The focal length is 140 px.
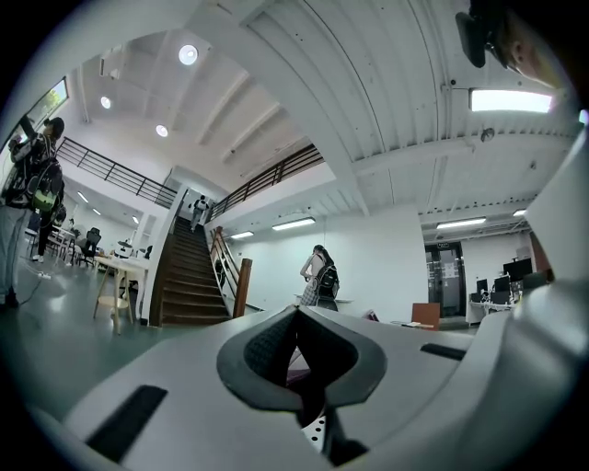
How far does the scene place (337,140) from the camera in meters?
1.303

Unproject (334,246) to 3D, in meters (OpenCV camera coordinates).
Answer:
(0.870, 0.188, 2.966)

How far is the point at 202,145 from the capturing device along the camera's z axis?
17.812 feet

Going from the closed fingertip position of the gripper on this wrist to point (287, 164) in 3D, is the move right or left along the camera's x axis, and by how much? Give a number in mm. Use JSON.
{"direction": "left", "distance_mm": 171}

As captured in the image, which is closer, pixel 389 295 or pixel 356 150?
pixel 356 150

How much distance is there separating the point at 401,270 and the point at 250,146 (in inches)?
274.66

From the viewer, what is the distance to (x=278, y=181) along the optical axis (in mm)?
3016

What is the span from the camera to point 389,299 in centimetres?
199.8

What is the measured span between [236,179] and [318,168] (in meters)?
6.463

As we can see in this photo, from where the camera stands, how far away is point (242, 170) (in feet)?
22.777

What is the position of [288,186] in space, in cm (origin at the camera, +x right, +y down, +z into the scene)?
(-11.0, -93.4, 244.7)

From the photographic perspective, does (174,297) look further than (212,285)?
No

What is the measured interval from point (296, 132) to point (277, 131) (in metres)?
0.770

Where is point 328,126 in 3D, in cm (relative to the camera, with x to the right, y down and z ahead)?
(33.9, -112.7, 117.3)

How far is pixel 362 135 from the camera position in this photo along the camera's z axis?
4.430 feet

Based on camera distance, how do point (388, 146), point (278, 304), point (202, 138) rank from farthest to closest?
point (202, 138)
point (278, 304)
point (388, 146)

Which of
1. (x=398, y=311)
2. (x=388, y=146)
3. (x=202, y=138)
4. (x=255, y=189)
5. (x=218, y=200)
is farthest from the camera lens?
(x=218, y=200)

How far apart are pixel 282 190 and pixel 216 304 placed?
2581 millimetres

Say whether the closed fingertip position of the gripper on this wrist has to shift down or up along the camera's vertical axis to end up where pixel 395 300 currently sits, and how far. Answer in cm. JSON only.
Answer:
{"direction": "down", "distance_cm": 101.2}

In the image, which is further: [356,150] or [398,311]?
[398,311]

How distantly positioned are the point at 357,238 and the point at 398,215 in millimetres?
935

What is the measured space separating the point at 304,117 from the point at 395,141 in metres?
1.175

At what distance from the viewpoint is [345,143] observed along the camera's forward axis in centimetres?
149.9

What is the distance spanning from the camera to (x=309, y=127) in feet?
3.804

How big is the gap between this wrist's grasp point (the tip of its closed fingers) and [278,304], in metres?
3.691

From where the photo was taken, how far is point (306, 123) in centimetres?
112.5

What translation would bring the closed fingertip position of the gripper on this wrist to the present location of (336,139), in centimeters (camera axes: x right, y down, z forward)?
(44.3, -111.5, 118.1)
